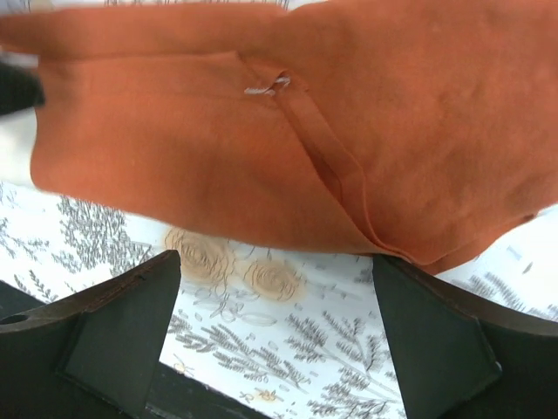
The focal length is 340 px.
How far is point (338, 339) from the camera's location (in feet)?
0.59

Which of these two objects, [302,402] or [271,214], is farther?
[302,402]

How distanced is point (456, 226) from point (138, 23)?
0.14 metres

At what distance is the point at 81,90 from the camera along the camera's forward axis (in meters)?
0.14

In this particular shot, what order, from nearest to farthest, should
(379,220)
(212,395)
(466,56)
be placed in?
(466,56) < (379,220) < (212,395)

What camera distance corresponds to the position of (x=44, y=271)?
0.23 m

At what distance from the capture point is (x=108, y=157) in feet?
0.50

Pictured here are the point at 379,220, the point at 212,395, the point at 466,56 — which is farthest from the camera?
the point at 212,395

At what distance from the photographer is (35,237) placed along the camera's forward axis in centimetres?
21.5

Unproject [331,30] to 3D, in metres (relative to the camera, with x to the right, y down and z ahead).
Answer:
(0.017, -0.060, 0.112)

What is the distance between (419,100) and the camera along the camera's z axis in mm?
114

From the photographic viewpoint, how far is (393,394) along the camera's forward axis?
18.9 centimetres

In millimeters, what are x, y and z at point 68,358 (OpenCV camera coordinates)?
(-44, 30, 71)

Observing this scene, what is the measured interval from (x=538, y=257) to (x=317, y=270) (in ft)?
0.29

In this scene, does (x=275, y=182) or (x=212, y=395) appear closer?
(x=275, y=182)

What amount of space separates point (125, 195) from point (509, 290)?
0.570ft

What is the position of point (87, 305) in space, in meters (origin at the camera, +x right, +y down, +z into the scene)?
(-0.048, 0.023, 0.084)

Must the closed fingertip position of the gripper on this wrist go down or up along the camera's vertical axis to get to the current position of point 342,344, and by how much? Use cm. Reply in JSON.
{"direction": "down", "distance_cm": 5.1}

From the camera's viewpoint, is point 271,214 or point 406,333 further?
point 271,214

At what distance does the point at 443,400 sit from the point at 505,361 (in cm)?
3.1

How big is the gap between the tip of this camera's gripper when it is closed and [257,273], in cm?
3.1

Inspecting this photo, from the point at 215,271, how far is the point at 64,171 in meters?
0.09

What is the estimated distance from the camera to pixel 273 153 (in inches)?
5.21

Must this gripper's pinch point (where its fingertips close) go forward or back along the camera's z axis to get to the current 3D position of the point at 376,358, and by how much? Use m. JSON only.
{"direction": "forward", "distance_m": 0.031}

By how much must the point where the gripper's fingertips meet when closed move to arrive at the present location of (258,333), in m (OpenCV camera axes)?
(-0.011, 0.050, 0.048)

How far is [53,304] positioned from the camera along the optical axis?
0.286 feet
